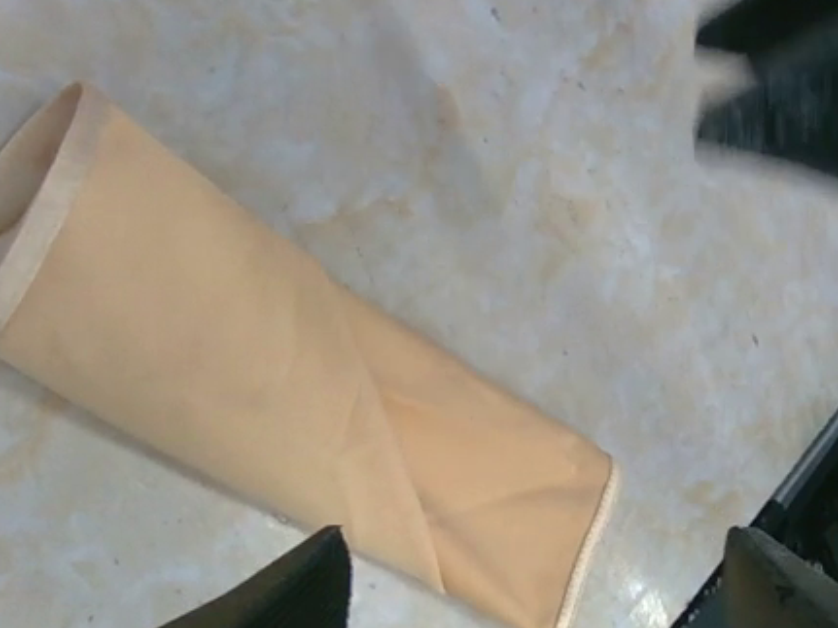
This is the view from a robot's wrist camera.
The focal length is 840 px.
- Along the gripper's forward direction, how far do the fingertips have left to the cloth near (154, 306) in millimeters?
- 109 mm.
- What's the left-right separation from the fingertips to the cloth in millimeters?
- Left by 113 mm.
